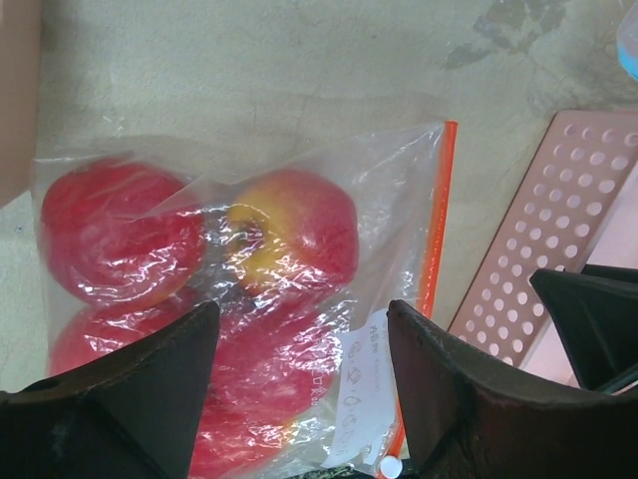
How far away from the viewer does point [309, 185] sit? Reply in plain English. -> Point [309, 185] is at a depth of 20.1 cm.
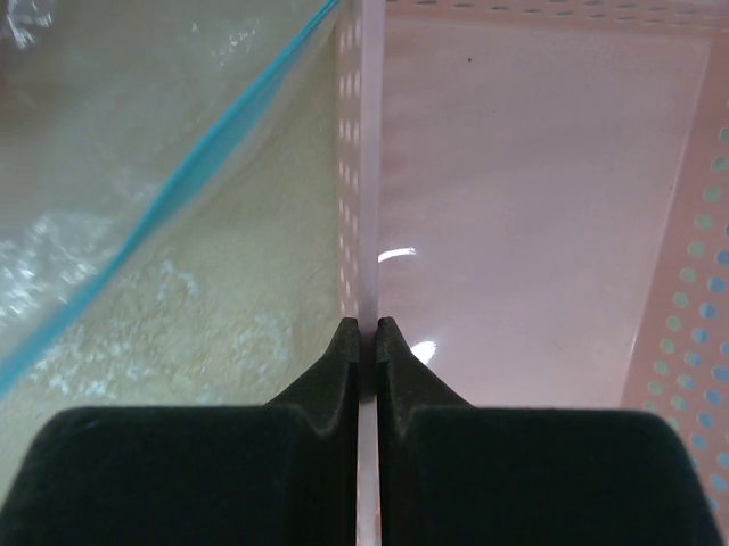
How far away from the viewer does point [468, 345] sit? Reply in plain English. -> Point [468, 345] is at a depth of 24.7 cm.
